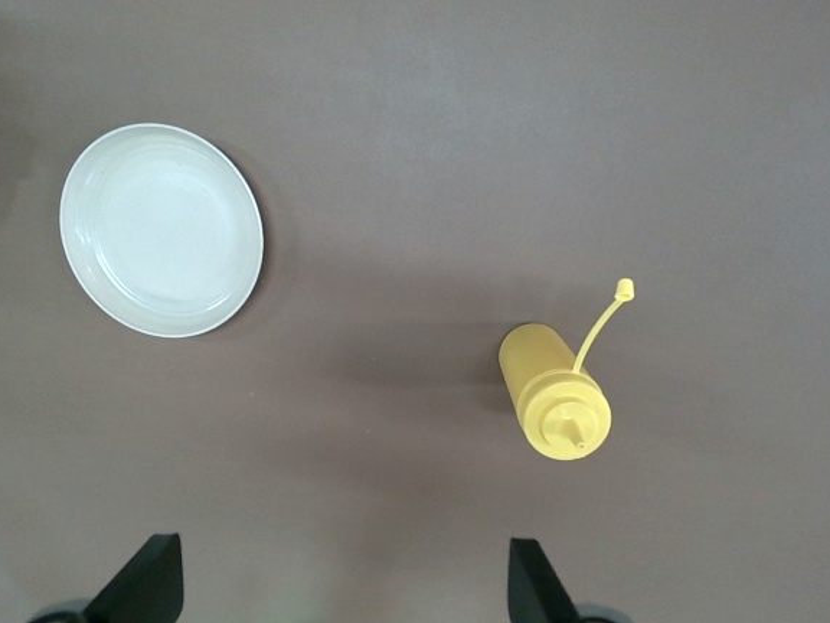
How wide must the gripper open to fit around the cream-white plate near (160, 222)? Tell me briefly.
Roughly 20.1 centimeters.
